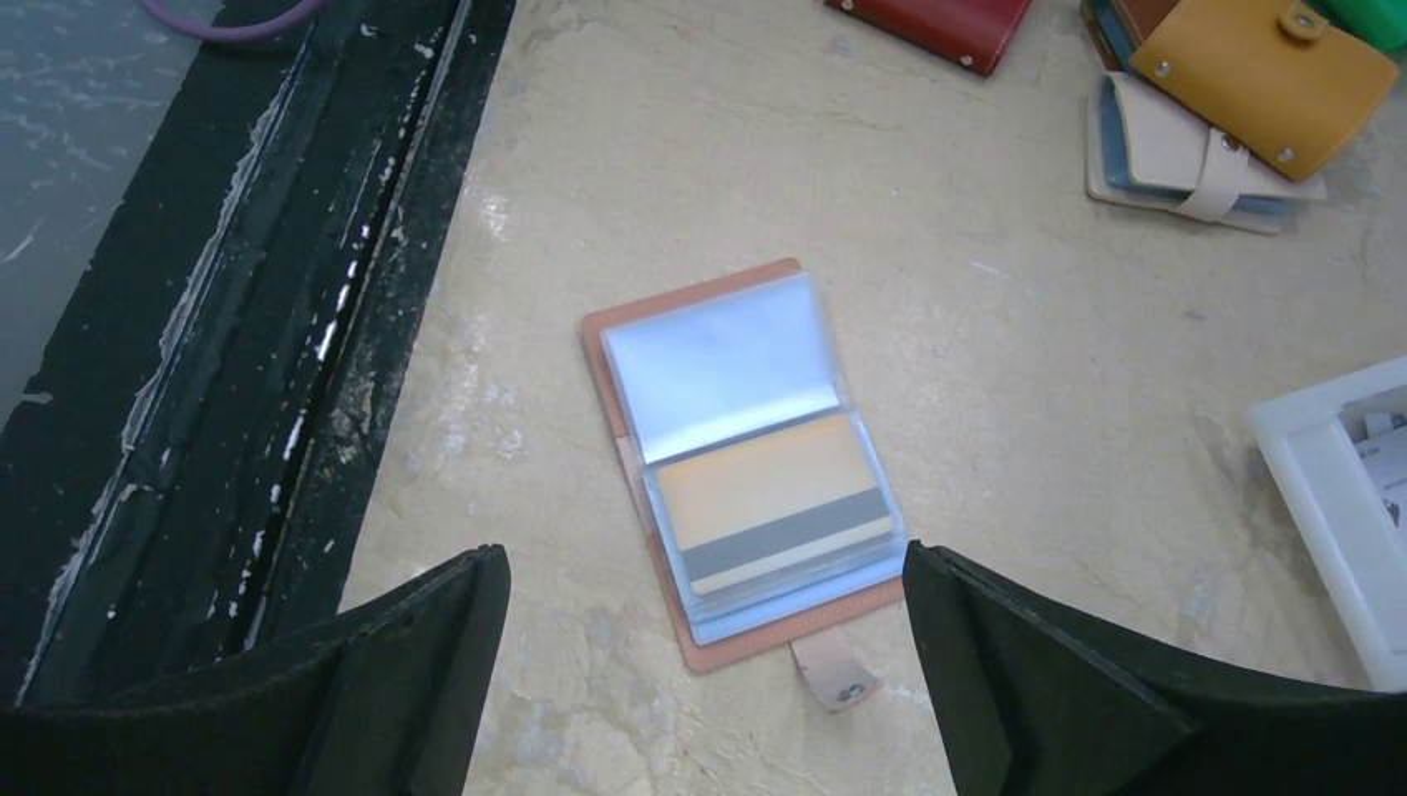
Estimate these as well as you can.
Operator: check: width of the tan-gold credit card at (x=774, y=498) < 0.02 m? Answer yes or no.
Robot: No.
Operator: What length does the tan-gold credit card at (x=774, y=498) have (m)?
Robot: Roughly 0.087 m.
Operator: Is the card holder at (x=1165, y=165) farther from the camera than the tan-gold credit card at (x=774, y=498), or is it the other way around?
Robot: The card holder.
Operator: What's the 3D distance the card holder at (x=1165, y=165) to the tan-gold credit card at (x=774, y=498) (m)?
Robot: Roughly 0.263 m.
